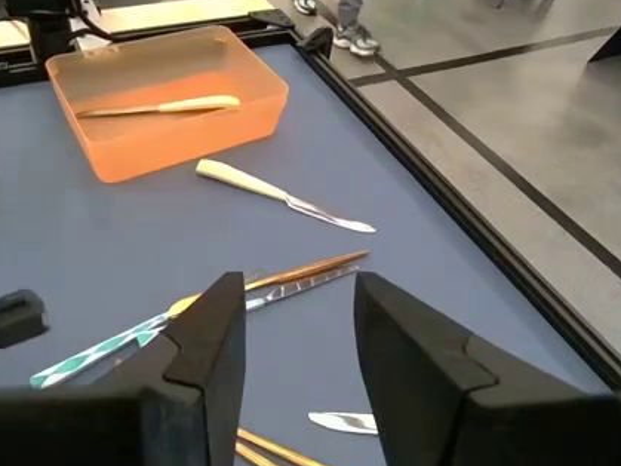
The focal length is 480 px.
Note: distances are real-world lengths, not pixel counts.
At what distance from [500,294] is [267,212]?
25.4cm

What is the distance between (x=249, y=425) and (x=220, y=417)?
0.336 meters

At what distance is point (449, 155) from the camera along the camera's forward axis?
202.4cm

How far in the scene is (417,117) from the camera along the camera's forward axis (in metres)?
2.176

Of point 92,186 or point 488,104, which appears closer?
point 92,186

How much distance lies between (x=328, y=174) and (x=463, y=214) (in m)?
0.161

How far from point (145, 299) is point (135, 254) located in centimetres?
5.5

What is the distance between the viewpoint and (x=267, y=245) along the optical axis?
0.508 metres

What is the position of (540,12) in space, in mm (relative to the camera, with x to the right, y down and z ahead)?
(1424, -1377, 3168)

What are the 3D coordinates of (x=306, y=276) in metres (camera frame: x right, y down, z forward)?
(-0.006, 0.043, 0.487)

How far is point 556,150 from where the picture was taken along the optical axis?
2167 millimetres

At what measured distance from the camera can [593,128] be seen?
2335 mm

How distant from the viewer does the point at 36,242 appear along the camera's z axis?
0.458 meters

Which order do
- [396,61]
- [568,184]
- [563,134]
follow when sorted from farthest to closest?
[396,61], [563,134], [568,184]

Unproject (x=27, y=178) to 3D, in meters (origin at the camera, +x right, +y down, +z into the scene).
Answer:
(-0.319, -0.061, 0.511)

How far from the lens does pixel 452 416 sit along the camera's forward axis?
0.219 ft

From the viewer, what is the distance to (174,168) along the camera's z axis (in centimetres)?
56.0

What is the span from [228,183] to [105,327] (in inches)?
8.56

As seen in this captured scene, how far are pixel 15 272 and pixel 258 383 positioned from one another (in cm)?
25.4

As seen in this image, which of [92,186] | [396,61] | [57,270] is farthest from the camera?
[396,61]

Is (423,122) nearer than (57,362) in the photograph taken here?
No

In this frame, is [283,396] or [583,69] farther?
[583,69]

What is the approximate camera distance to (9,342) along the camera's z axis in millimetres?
248
